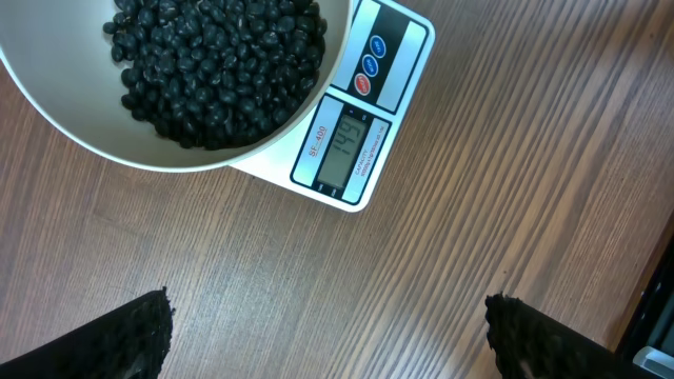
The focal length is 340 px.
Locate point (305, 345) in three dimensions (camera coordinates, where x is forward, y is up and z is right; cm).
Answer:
(28.5, -13.0, -2.7)

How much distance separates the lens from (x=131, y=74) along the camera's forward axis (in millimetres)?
209

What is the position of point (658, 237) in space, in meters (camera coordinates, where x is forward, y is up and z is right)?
(0.292, -0.040, 0.277)

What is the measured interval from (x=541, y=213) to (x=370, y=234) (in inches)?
5.73

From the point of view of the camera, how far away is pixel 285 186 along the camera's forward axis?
0.251 metres

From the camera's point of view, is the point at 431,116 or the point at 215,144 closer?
the point at 215,144

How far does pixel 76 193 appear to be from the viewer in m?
0.261

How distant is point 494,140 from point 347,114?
12.3cm

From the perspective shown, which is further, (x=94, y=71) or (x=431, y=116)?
(x=431, y=116)

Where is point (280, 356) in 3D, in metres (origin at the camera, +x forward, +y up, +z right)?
(0.285, -0.139, -0.048)

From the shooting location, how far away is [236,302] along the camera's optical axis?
0.278 metres

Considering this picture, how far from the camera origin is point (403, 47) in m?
0.247

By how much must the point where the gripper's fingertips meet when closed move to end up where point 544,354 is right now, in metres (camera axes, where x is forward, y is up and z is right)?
(-0.021, -0.002, 0.047)

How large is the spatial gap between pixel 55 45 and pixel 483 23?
28.2cm

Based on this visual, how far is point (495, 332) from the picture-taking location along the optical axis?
0.098m

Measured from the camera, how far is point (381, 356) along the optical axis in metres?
0.291

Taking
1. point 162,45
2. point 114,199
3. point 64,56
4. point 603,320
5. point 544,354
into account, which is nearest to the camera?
point 544,354

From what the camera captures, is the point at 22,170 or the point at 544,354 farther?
the point at 22,170

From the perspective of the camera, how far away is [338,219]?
0.275 meters

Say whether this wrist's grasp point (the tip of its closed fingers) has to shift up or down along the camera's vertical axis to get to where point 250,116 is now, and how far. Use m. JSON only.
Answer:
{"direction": "up", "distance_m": 0.078}

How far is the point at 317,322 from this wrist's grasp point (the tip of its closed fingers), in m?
0.204

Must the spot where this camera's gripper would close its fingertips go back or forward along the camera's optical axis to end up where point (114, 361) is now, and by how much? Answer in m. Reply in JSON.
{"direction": "back", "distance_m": 0.022}

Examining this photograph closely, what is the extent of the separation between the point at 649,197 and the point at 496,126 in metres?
0.149

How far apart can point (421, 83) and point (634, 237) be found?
0.228 meters

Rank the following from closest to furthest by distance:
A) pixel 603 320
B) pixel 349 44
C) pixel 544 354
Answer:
pixel 544 354 < pixel 349 44 < pixel 603 320

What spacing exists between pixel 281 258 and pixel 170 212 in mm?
94

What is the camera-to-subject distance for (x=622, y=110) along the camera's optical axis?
27.7 cm
